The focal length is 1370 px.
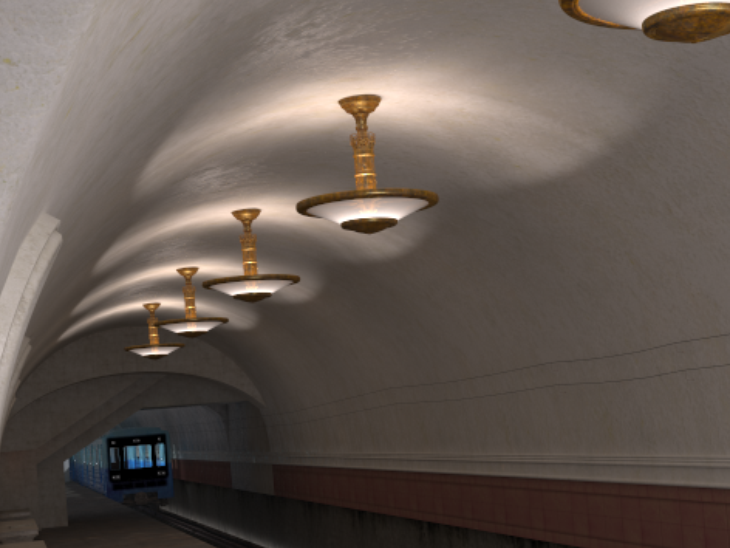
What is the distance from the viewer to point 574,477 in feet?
44.4

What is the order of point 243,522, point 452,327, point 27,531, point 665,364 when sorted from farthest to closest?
point 243,522, point 27,531, point 452,327, point 665,364

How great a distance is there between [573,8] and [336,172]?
7.38 m

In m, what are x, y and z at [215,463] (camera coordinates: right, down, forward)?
(-4.04, 5.17, 37.62)

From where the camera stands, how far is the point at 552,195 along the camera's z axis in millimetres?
11066

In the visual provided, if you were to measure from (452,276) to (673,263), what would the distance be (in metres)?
4.37

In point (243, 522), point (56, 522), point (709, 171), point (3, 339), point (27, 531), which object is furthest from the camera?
point (243, 522)

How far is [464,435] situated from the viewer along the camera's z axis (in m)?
16.9

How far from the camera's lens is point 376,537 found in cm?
2175

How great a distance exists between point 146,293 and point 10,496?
9.17 m

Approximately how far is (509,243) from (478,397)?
369cm

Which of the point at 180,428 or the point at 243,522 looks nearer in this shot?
the point at 243,522

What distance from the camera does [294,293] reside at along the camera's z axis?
64.6 ft

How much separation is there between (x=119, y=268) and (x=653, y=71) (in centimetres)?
949

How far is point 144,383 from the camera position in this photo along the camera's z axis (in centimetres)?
2990

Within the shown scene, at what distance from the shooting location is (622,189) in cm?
1015

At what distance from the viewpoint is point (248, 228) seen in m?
14.5

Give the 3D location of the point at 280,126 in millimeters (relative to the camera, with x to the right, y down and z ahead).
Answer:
(-612, -1085, 10347)

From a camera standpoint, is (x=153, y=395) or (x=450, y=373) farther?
(x=153, y=395)

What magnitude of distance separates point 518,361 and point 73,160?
31.2 feet

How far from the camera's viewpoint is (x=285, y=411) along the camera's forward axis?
27.1 metres

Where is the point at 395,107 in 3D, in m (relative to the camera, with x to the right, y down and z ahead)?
(0.23, -1.21, 10.14)
